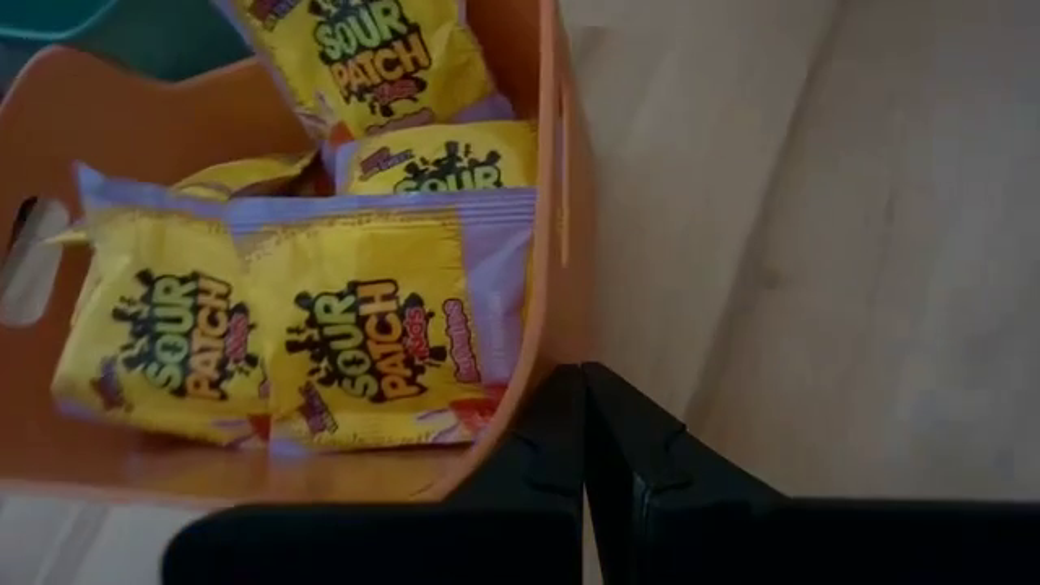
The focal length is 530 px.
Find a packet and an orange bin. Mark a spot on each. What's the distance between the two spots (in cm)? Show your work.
Packet: at (384, 277), depth ≈ 13.0 cm
Orange bin: at (147, 129), depth ≈ 18.3 cm
Difference across the image ≈ 11.2 cm
Depth difference = 18.3 - 13.0 = 5.3 cm
Distance = sqrt(difference across the image^2 + depth difference^2) = sqrt(11.2^2 + 5.3^2) = 12.4 cm
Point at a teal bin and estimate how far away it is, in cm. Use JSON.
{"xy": [171, 39], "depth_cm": 18.7}
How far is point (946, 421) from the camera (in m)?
0.127
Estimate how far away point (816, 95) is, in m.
0.157
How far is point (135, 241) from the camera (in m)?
0.147
